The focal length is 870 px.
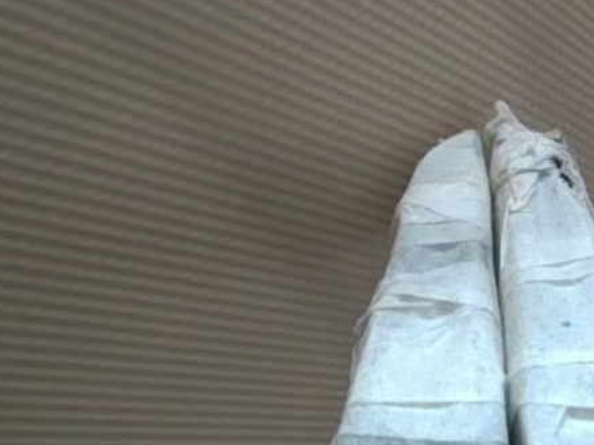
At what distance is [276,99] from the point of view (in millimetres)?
129

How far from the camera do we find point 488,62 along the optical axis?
14.7cm

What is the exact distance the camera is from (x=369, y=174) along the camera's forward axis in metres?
0.14

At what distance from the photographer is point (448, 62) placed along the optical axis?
0.470 feet

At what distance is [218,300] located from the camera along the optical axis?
13.3 cm

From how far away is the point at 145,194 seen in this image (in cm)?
12.1

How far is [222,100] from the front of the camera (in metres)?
0.12

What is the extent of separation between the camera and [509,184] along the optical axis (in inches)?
4.73

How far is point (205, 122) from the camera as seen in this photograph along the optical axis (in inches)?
4.84
